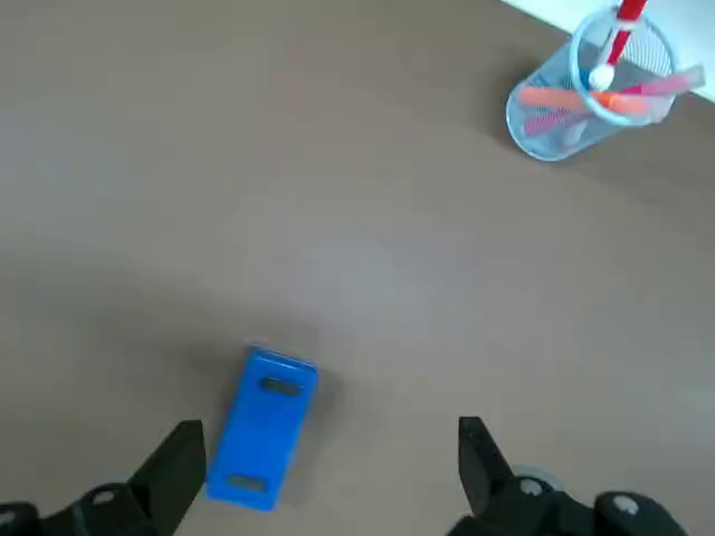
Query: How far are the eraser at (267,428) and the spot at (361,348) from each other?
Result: 9.5 cm.
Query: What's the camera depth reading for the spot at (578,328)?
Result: 38.7 cm.
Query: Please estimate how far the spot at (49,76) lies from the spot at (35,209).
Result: 10.6 cm.
